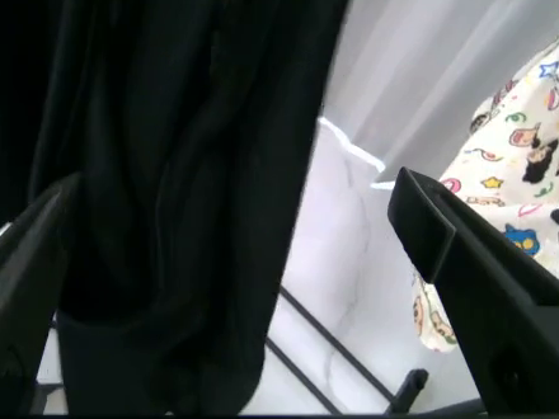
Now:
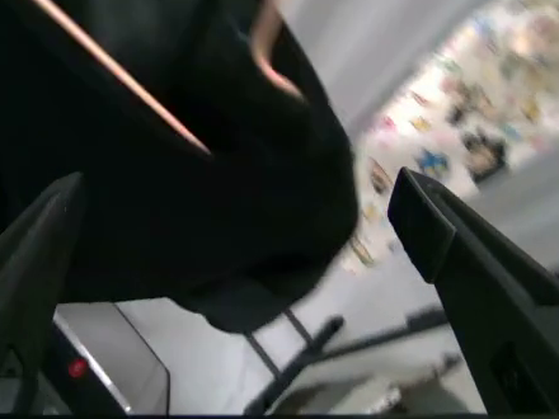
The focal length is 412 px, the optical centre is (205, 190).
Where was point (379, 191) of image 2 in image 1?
hidden
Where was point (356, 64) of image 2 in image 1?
[390, 98]
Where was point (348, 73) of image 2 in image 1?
[383, 107]
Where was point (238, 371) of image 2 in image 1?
out of view
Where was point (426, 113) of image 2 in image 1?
[493, 171]
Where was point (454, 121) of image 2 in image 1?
[528, 177]
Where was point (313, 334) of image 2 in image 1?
[395, 392]
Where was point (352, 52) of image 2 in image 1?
[384, 87]
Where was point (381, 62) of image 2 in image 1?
[417, 93]
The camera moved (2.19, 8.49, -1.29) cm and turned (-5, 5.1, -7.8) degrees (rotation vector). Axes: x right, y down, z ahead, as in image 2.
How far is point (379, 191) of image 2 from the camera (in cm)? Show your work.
Match in image 1: hidden, so can't triangulate
Depth by eye ≈ 57.3 cm
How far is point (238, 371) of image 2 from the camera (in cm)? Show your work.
Match in image 1: out of view, so can't triangulate
Depth by eye ≈ 105.9 cm
